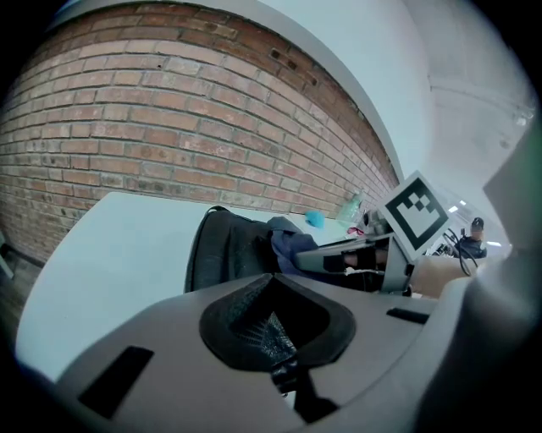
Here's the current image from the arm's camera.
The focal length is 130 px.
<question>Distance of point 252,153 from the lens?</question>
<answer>It's 457 mm away.</answer>
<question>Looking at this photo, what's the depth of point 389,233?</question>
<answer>That's 93 mm.</answer>
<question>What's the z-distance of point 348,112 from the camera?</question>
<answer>The camera is 502 mm from point 348,112.</answer>
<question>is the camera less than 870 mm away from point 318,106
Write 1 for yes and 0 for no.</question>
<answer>1</answer>
